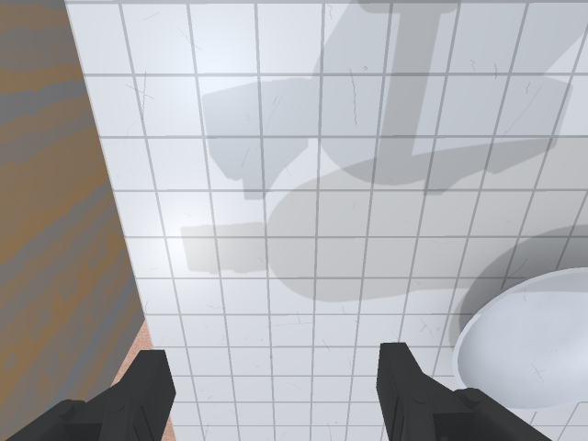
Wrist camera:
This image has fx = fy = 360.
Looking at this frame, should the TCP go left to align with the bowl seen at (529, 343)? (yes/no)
No
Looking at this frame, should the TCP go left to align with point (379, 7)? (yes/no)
No
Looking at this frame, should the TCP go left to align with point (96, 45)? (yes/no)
Yes
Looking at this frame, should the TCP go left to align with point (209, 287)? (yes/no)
Yes
